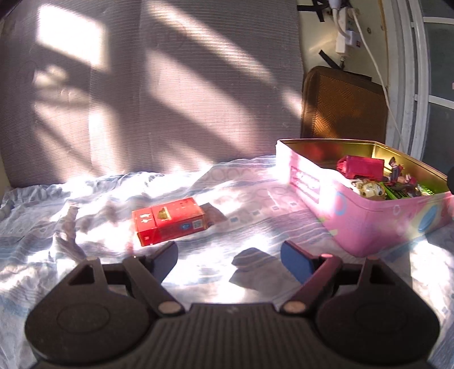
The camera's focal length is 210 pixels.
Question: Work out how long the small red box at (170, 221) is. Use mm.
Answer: 89

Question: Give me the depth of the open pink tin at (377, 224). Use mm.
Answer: 185

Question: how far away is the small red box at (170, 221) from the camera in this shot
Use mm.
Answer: 241

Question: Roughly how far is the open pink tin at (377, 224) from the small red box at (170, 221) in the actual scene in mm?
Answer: 234

